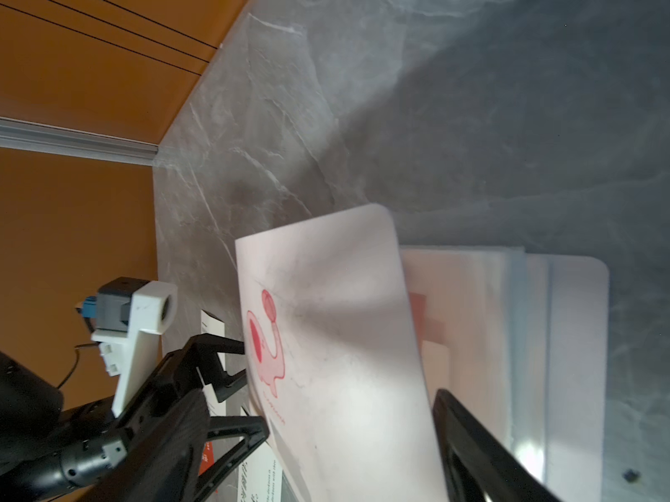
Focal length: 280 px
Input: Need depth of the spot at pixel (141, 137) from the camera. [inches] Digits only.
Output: 25.3
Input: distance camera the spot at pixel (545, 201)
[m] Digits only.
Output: 0.128
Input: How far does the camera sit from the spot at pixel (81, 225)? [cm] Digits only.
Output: 59.0
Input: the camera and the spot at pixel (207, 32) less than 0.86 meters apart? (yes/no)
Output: yes
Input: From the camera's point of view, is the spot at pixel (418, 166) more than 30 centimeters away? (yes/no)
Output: no
